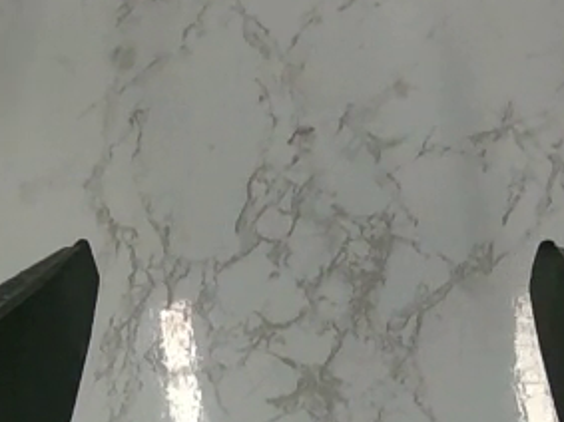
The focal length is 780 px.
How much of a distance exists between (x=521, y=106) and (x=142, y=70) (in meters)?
0.177

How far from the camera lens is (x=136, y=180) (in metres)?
0.369

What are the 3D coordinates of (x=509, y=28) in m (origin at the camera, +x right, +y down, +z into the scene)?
(0.102, -0.082, 0.339)

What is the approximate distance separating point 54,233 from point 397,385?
174 mm

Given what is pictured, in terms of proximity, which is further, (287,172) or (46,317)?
(287,172)

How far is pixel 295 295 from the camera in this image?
35.0cm

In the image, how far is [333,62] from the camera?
354mm

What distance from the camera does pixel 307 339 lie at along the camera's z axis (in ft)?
1.140

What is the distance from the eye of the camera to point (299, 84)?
357 millimetres

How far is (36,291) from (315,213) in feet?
0.768

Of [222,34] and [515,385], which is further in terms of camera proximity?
[222,34]

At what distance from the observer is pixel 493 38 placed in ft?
1.116

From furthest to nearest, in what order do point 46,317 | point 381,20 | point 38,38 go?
point 38,38 → point 381,20 → point 46,317

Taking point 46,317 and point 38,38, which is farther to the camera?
point 38,38

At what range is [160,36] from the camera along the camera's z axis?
1.221 feet

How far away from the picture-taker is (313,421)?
0.345 metres

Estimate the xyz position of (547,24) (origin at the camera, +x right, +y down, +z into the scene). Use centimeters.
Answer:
(11.8, -8.3, 33.6)

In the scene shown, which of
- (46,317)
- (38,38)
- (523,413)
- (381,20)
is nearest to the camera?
(46,317)

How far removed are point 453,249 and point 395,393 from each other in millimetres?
66

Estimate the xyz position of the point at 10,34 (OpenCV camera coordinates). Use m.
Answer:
(-0.135, -0.088, 0.388)

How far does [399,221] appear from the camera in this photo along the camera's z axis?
34.3 centimetres

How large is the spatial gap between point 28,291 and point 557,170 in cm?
26.3

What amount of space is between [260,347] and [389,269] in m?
0.067
